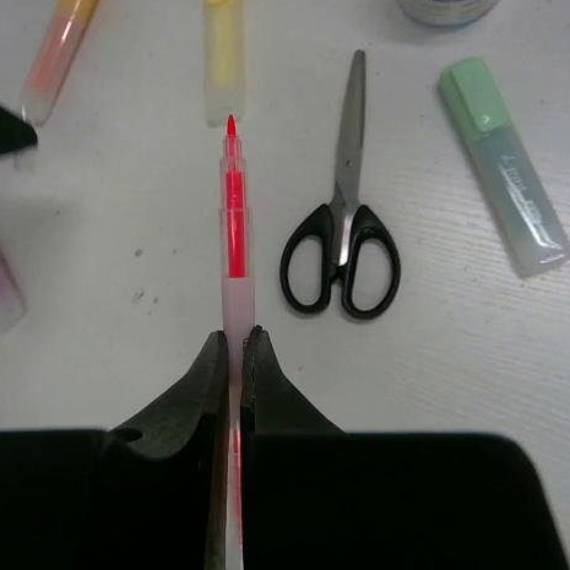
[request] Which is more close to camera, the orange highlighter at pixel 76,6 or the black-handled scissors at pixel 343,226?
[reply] The closer one is the black-handled scissors.
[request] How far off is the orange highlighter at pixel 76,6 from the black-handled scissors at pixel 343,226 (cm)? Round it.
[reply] About 24 centimetres.
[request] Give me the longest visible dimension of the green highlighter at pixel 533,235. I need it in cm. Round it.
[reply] Roughly 11 centimetres.
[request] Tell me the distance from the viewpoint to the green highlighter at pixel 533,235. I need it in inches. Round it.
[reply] Close to 9 inches.
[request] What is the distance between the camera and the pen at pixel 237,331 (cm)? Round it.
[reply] The pen at pixel 237,331 sits about 14 centimetres away.
